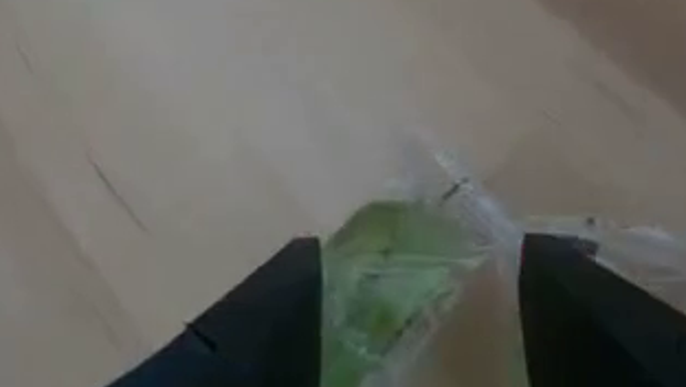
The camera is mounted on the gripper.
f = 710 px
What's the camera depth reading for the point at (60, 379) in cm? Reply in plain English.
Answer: About 16.1 centimeters from the camera.
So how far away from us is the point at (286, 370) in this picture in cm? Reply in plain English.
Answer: Around 7.6 centimeters.
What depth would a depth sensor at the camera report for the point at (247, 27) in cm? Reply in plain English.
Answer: The depth is 16.1 centimeters.
